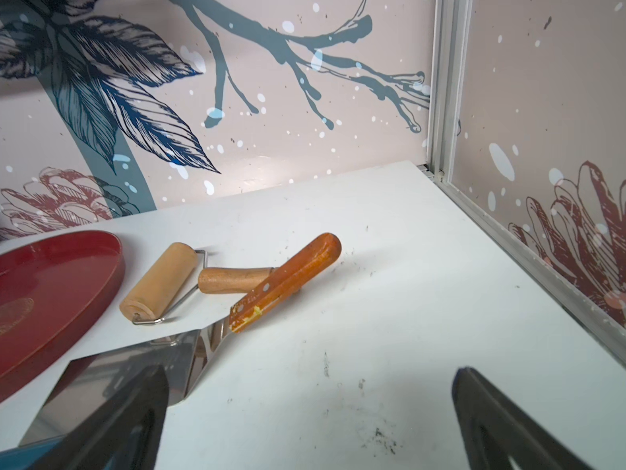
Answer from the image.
The handle @ (x=318, y=255) sideways from the fingers: how far?
left: 0.4 centimeters
how much further forward from the jaw tips to the handle @ (x=318, y=255)
A) 6.7 centimeters B) 11.5 centimeters
B
From the fingertips, how far forward (along the gripper axis) is the wooden rolling pin @ (x=154, y=291)?
A) 12.0 centimeters B) 17.0 centimeters C) 33.9 centimeters D) 24.0 centimeters
B
Is the wooden rolling pin @ (x=154, y=291) rightward of where the gripper currently is?
A) No B) Yes
A
